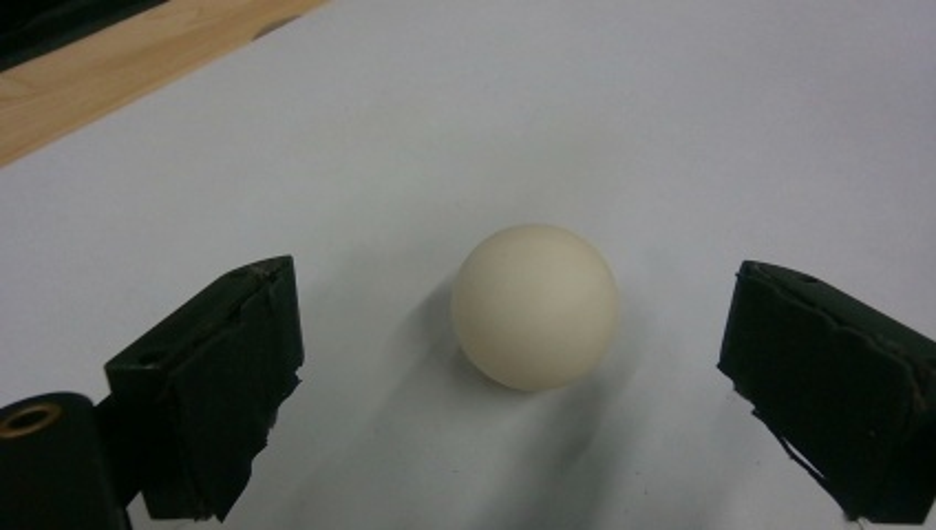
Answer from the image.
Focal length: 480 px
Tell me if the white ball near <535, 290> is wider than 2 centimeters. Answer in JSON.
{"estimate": true}
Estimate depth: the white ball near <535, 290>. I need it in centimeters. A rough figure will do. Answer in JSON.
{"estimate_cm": 10}
